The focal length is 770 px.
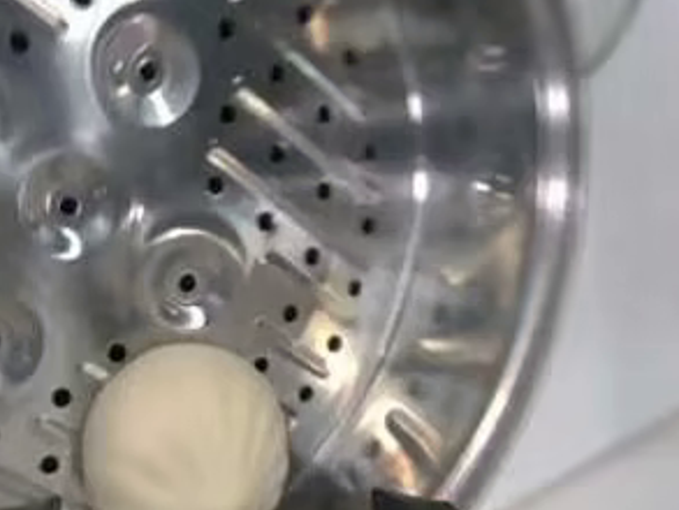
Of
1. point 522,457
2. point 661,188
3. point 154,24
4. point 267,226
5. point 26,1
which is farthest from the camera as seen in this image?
point 661,188

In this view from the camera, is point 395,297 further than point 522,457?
No

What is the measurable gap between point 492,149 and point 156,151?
0.388 ft

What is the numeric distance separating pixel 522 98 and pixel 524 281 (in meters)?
0.060

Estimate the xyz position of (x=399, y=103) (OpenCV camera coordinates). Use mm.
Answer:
(21, -57, 312)

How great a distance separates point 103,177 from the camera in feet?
0.828

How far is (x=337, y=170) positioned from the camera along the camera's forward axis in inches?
12.00

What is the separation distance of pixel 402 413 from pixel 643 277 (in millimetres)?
362

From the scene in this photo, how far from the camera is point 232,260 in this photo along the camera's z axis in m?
0.284

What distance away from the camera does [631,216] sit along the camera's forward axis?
0.595 metres

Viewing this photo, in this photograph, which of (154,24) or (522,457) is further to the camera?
(522,457)

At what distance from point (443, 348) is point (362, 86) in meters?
0.103

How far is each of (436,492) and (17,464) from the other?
0.142 metres

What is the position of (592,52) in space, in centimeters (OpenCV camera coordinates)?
(16.4, -13.4, 57.2)

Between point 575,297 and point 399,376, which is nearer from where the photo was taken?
point 399,376

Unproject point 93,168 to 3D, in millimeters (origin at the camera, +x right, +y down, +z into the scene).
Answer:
(-82, -29, 250)

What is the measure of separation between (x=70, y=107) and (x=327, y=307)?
12.4 cm

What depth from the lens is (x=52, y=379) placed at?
249 mm

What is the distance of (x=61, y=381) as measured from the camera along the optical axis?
251 mm

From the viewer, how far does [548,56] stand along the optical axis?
263 millimetres

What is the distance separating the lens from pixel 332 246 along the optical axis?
30.6cm

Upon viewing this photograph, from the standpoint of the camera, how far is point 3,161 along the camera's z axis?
233 millimetres

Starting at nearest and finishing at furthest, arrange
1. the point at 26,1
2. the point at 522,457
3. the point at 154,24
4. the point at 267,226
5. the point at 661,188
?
1. the point at 26,1
2. the point at 154,24
3. the point at 267,226
4. the point at 522,457
5. the point at 661,188
